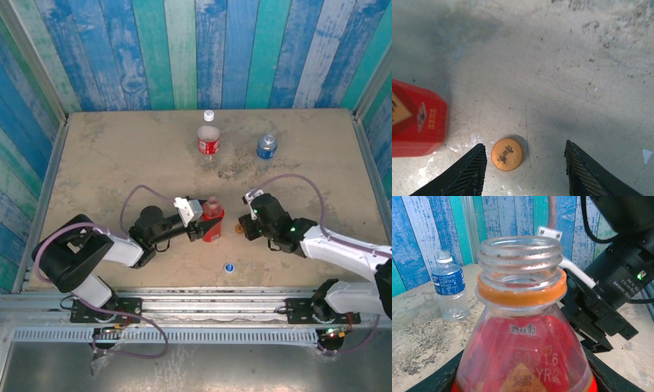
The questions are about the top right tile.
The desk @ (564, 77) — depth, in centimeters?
About 17.5 cm.
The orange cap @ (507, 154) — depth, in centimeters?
About 14.5 cm.
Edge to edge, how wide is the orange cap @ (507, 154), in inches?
Looks like 1.2 in.
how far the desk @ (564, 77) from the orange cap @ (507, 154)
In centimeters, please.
About 9.8 cm, straight-line.
